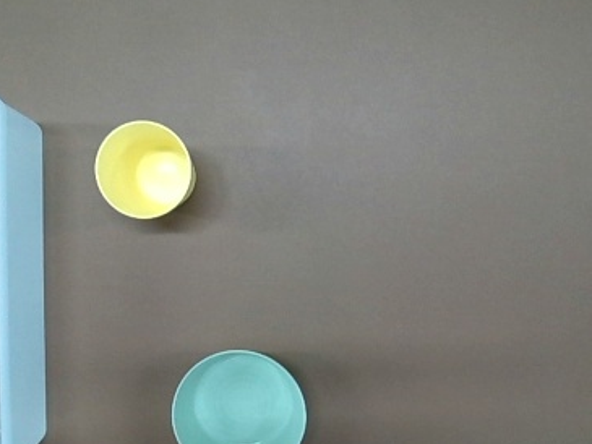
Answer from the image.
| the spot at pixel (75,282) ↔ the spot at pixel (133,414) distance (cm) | 13.9 |
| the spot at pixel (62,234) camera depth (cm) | 59.3 |
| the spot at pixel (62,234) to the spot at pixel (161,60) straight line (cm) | 18.6 |
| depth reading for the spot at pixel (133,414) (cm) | 59.5 |
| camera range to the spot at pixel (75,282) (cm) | 59.4 |
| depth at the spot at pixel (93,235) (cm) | 59.3 |
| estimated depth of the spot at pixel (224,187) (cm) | 59.2 |
